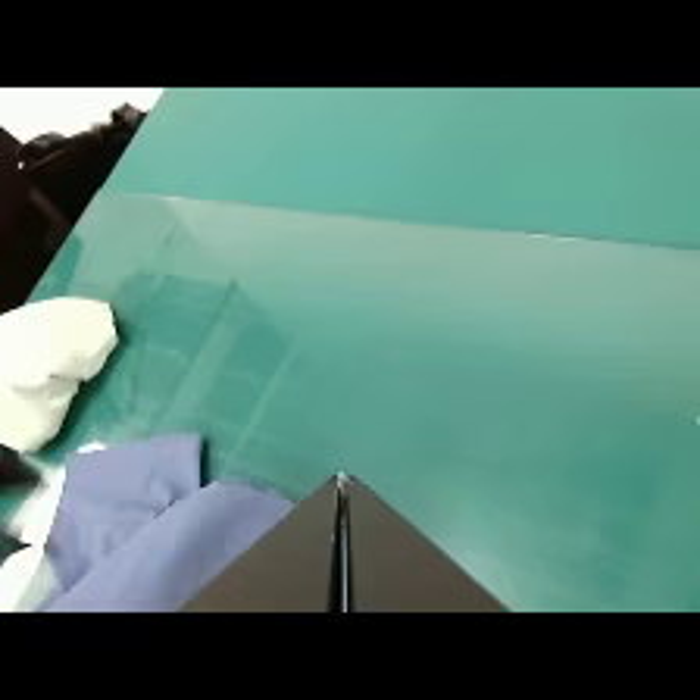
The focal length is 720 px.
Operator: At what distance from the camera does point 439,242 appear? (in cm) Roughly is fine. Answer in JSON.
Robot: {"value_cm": 71}
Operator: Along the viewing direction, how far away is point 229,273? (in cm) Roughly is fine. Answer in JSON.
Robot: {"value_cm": 82}
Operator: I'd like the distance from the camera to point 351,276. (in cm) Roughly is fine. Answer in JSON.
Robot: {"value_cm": 74}
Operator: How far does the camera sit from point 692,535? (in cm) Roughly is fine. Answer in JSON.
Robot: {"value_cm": 49}
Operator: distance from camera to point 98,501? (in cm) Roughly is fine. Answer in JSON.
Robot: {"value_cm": 74}
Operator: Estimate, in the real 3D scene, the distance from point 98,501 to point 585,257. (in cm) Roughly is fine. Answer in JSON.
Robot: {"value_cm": 53}
